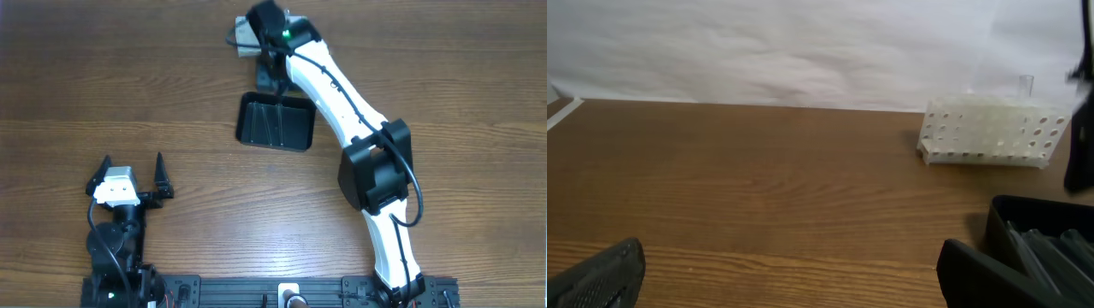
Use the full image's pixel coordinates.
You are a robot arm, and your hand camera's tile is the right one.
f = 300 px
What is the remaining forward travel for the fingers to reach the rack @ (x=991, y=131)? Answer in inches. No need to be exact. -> around 13 in
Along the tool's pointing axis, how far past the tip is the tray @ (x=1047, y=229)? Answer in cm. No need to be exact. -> around 19 cm
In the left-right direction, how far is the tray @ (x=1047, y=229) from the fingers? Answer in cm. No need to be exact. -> right by 28 cm
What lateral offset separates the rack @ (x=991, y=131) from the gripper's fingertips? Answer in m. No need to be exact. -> right by 0.28 m
